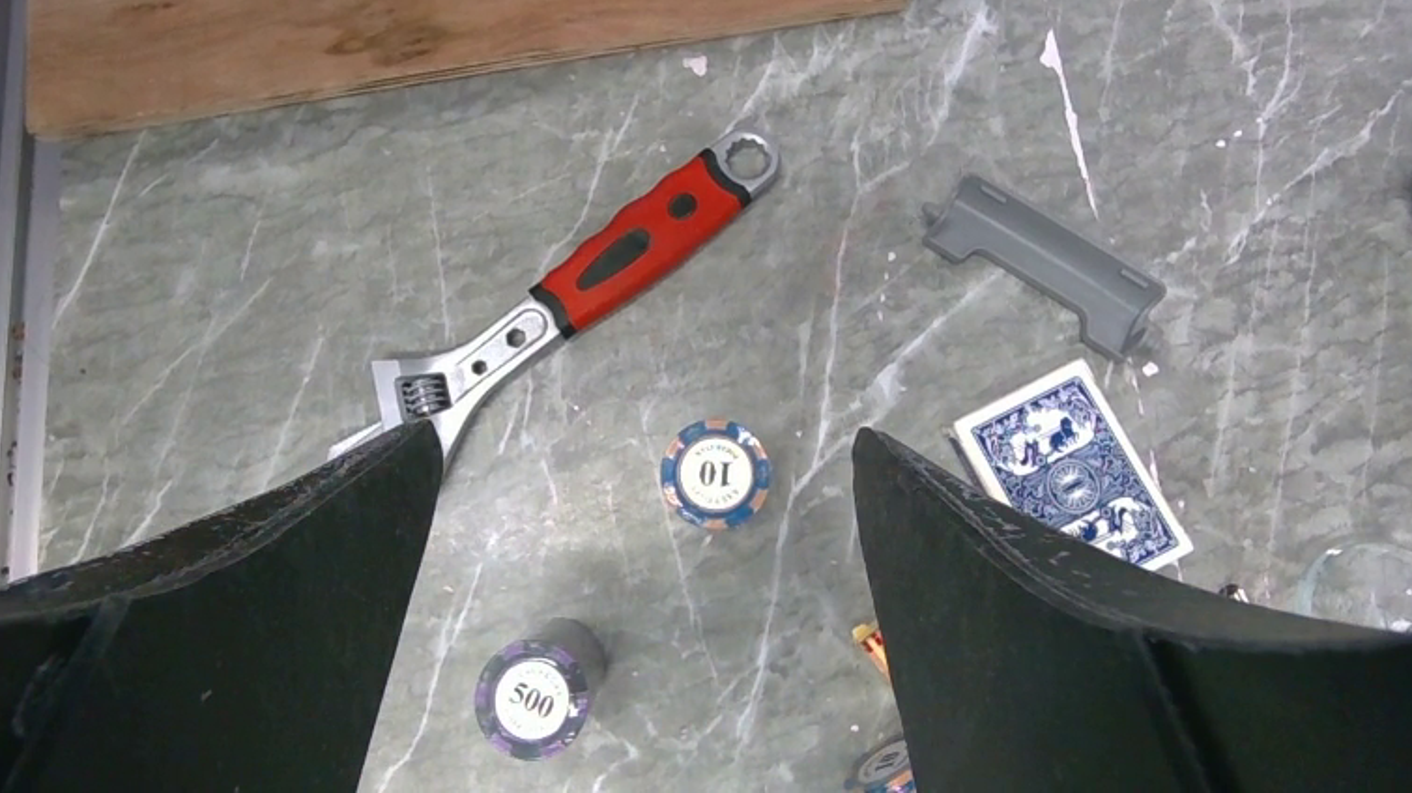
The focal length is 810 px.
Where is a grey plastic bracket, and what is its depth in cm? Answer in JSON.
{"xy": [994, 227], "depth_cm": 37.7}
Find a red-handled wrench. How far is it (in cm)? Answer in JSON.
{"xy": [436, 386], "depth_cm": 36.3}
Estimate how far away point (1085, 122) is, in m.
0.394
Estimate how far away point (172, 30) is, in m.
0.402
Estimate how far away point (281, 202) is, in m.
0.394
